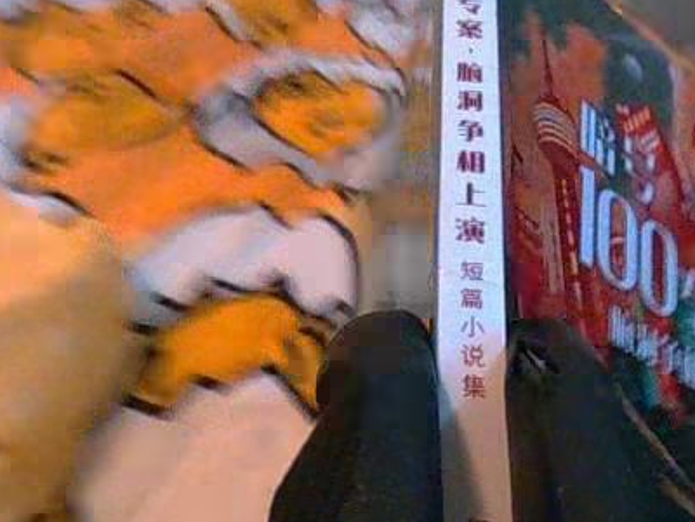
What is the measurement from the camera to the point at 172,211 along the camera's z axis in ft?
1.376

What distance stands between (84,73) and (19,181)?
143mm

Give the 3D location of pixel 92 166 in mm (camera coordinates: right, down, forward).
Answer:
(-156, -58, 453)

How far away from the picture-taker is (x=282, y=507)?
0.070m

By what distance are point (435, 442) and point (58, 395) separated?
23.2 centimetres

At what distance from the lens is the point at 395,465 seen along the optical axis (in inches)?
2.67

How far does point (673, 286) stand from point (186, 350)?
0.227 m

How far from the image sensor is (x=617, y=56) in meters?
0.170

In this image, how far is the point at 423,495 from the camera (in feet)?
0.215

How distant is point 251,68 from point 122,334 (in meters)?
0.322

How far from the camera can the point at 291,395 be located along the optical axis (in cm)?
31.5

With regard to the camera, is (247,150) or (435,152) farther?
(247,150)

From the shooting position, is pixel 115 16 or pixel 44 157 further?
pixel 115 16

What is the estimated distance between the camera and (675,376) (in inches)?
6.49

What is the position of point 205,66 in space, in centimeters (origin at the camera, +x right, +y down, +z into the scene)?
(-11.0, -15.1, 57.2)

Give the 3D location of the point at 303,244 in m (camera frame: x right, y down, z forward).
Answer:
(-0.024, -0.008, 0.390)

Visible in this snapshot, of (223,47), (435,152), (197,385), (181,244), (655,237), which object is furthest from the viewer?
(223,47)

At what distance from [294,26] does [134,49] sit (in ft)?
0.476

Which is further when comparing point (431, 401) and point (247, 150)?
point (247, 150)

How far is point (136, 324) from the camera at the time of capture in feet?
1.142

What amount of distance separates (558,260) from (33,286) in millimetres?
215

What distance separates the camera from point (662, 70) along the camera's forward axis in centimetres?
18.4

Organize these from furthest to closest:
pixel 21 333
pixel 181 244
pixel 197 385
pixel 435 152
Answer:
pixel 181 244 > pixel 197 385 > pixel 21 333 > pixel 435 152
